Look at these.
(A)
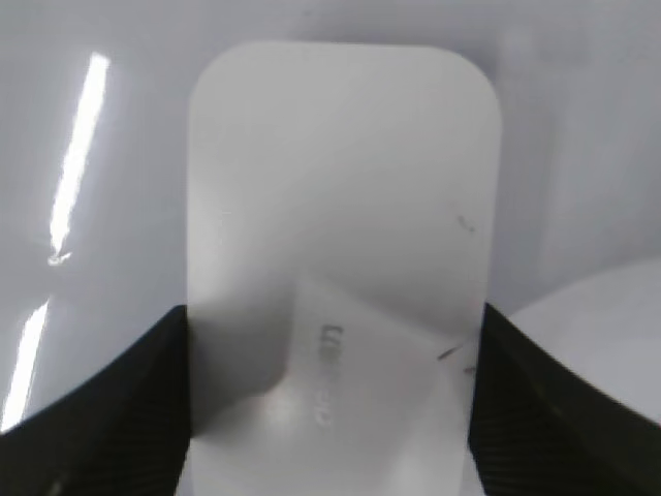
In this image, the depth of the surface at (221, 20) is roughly 11.9 cm.
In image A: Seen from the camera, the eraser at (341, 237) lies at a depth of 9.8 cm.
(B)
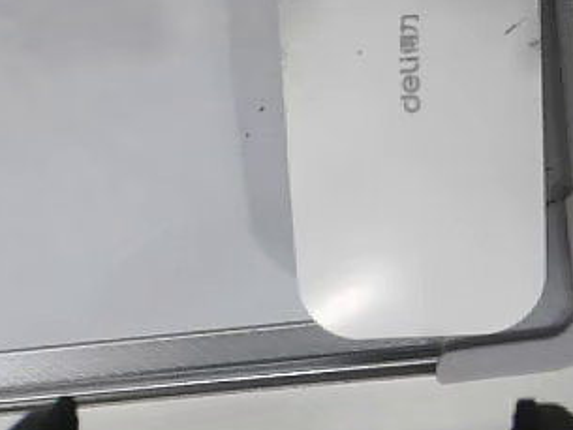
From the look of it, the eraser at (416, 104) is 21.8 cm from the camera.
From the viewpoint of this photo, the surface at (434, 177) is 22.0 cm away.
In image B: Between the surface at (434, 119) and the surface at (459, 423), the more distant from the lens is the surface at (459, 423).
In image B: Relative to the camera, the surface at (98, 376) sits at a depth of 26.4 cm.
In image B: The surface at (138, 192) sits 26.0 cm from the camera.
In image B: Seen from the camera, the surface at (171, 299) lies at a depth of 26.0 cm.
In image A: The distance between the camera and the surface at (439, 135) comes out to 9.5 cm.
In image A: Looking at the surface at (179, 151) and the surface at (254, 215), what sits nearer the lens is the surface at (254, 215).
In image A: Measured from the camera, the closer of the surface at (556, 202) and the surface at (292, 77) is the surface at (292, 77).
